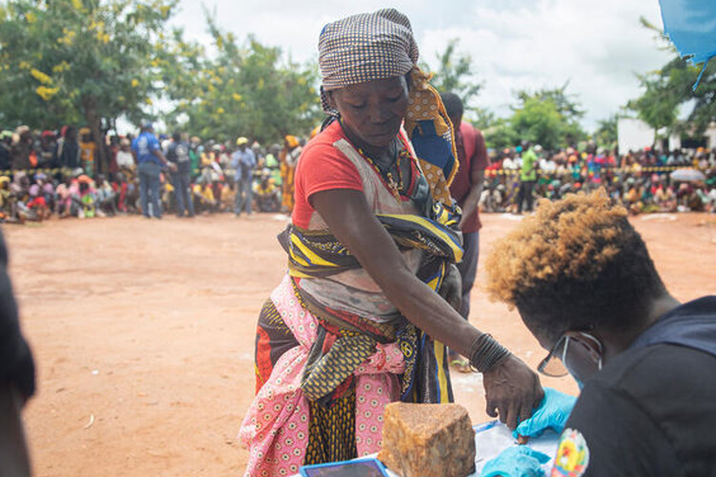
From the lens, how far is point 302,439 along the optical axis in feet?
7.61

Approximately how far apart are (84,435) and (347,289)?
3037mm

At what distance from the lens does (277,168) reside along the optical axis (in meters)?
19.0

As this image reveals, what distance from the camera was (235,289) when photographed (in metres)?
8.82

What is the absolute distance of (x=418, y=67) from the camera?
227cm

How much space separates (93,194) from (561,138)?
73.3 ft

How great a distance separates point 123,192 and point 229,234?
420 centimetres

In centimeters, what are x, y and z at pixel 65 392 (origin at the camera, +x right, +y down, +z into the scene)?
(-217, 116, 507)

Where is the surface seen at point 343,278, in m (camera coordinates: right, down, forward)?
(-0.04, 0.13, 2.14)

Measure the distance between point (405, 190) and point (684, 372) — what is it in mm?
1275

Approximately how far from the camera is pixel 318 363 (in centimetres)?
221

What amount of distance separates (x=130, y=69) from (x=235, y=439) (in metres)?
17.6

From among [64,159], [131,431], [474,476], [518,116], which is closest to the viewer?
[474,476]

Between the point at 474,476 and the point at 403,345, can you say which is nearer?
the point at 474,476

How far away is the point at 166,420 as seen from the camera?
4.55 meters

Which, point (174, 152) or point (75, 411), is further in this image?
point (174, 152)

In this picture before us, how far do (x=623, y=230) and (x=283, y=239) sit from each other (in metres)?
1.36

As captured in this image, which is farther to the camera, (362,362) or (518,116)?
(518,116)

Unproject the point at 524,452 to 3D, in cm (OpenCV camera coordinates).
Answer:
(46, 59, 171)

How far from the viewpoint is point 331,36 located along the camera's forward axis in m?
2.03

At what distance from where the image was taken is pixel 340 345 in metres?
2.20

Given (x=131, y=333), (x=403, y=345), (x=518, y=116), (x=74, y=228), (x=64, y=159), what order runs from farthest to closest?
(x=518, y=116) → (x=64, y=159) → (x=74, y=228) → (x=131, y=333) → (x=403, y=345)

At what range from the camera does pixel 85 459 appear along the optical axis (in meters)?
4.07
